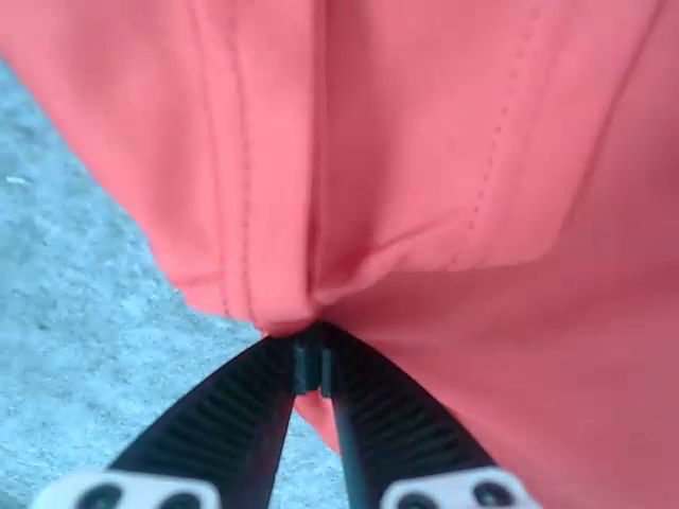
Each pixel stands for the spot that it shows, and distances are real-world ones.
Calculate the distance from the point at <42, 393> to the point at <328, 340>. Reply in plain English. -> Approximately 10.8 centimeters.
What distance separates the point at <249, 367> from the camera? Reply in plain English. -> Somewhere near 10.7 centimeters.
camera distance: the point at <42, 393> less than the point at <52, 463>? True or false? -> true
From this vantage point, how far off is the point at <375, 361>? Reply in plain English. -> The depth is 11.1 centimeters.
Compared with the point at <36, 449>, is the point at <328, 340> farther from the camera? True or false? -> false
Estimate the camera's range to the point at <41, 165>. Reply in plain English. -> About 10.5 centimeters from the camera.
